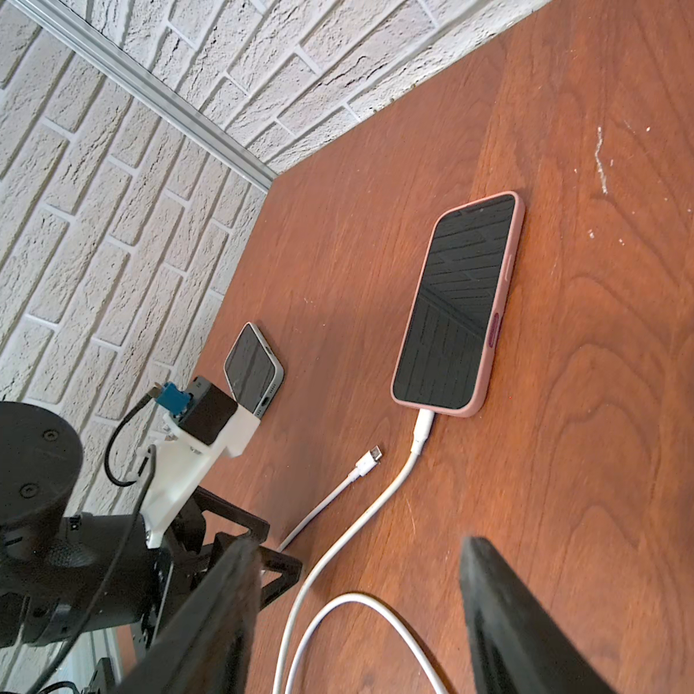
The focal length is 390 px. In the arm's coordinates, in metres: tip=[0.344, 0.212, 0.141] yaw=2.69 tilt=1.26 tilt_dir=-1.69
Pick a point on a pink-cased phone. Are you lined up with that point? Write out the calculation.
Pink-cased phone: at (472, 406)
Spot straight below the gripper: (577, 605)
Gap right in the image ≈ -0.027 m
Gap up in the image ≈ 0.096 m
Image right, in the arm's axes = (cos(yaw), sin(yaw)) = (cos(2.69), sin(2.69)) = (-0.900, 0.436)
Image up, in the arm's axes = (-sin(yaw), cos(yaw)) = (-0.436, -0.900)
Move = gap right · image right + gap up · image up = -0.027 · (-0.900, 0.436) + 0.096 · (-0.436, -0.900) = (-0.018, -0.098) m
Goal = tip + move = (0.344, 0.212) + (-0.018, -0.098) = (0.326, 0.114) m
Length of the move = √((-0.018)² + (-0.098)²) = 0.100 m
Lined up (within 0.02 m)? 0.100 ≥ 0.02, so no
